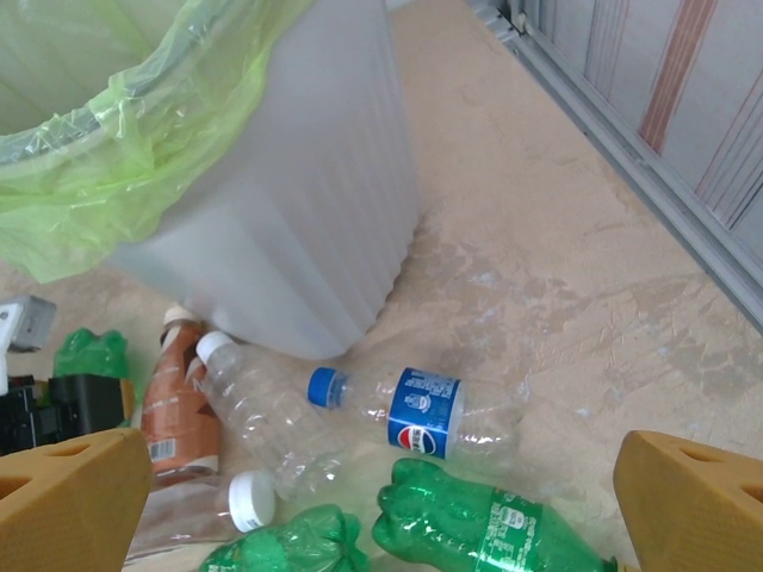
<question>Tell me the distance from the viewpoint to the white cap at (250, 491). Answer in millimeters.</question>
<answer>329 mm.</answer>
<question>Guess how far the blue-capped bottle at (454, 420) is from the lens. Answer in millimeters.</question>
<answer>312 mm.</answer>
<question>The blue-capped bottle at (454, 420) — real length (millimeters)?</question>
<answer>154 mm.</answer>
<question>how wide would u say the blue-capped bottle at (454, 420) is
Answer in millimeters.</question>
<answer>54 mm.</answer>
<question>In terms of depth, which comes first from the camera: the brown bottle at (179, 422) or the green bottle at (441, 521)?</question>
<answer>The green bottle.</answer>
